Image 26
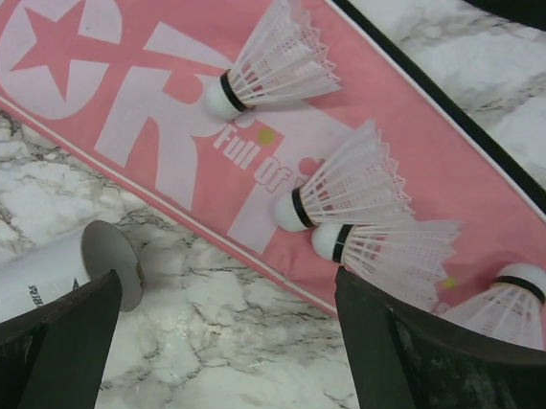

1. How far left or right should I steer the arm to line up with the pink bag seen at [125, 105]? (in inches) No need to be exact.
Measured left/right from the fingertips, the pink bag seen at [125, 105] sits 3 inches left.
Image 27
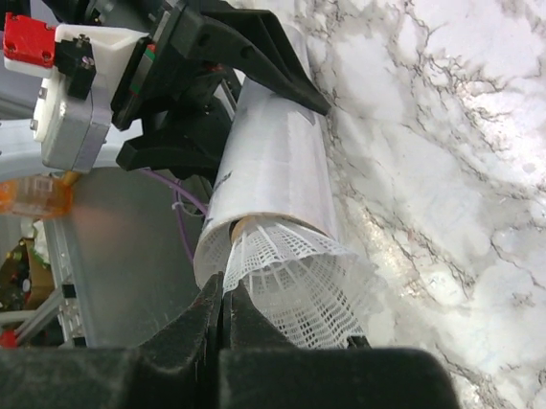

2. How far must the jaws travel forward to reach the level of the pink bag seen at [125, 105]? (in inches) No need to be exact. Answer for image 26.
The approach depth from the fingertips to the pink bag seen at [125, 105] is about 6 inches.
